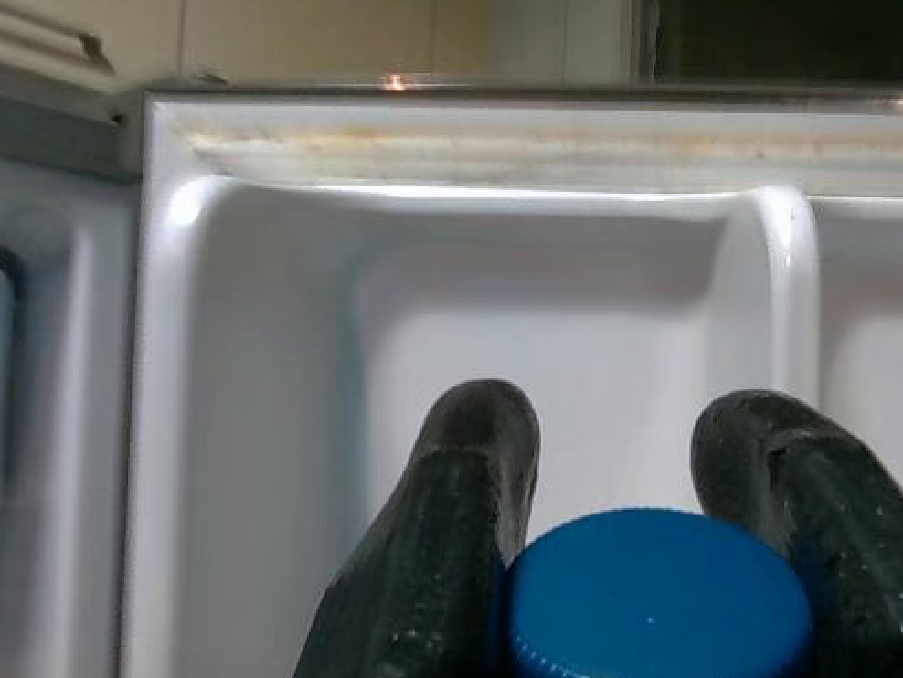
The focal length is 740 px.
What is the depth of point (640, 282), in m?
0.202
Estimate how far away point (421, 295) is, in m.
0.207
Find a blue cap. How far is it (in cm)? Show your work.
Pixel: (660, 629)
Endpoints: (510, 656), (807, 656)
Span in the image = 807 - 510 = 297 px
Physical span ~ 2.4 cm
Distance = focal length * physical span / span in the image = 740 * 2.4 / 297 = 6.0 cm
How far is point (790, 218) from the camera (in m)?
0.155
